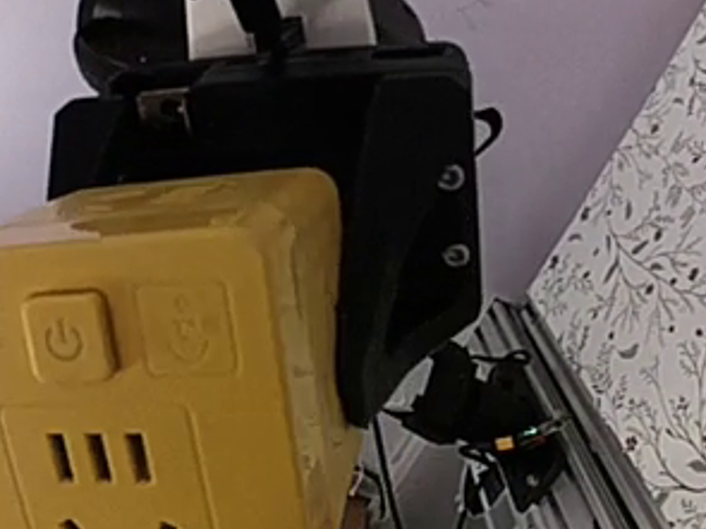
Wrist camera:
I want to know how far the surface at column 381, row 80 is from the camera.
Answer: 180 mm.
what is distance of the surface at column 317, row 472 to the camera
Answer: 116 mm.
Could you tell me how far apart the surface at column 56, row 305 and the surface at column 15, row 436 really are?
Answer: 23 mm.
